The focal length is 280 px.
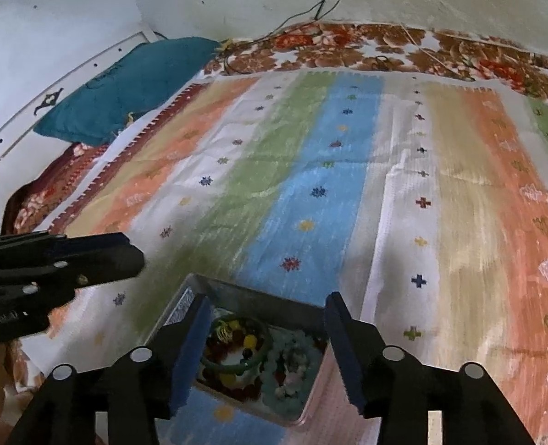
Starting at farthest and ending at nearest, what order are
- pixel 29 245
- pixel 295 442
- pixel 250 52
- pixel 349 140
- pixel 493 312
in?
1. pixel 250 52
2. pixel 349 140
3. pixel 493 312
4. pixel 295 442
5. pixel 29 245

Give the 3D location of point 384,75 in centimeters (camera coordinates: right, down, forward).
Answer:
(28.2, -37.8, 61.2)

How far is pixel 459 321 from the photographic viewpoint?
218 millimetres

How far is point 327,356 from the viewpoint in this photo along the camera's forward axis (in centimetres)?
17.7

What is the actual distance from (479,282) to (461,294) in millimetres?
31

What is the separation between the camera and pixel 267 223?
14.35 inches

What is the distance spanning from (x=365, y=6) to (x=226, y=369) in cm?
105.2

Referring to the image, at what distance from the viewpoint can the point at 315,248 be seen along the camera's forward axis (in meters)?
0.321

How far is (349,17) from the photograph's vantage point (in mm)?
763

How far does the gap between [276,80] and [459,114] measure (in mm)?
469

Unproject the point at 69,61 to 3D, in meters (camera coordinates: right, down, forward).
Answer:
(-0.793, -0.642, 0.747)

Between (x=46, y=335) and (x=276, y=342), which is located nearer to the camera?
(x=276, y=342)

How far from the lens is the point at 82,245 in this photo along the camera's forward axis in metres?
0.143

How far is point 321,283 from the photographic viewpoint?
0.949 feet

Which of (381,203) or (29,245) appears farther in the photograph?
(381,203)

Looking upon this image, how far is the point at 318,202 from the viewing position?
1.213 feet

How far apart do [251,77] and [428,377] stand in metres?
0.842
